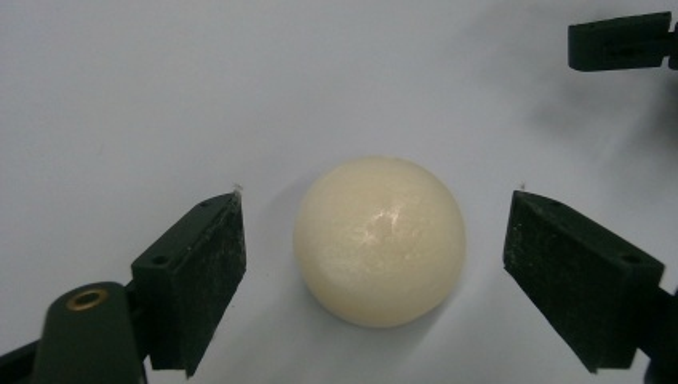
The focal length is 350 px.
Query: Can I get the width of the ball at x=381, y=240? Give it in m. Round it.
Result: 0.06 metres
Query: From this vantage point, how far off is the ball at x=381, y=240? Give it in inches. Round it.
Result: 5 inches
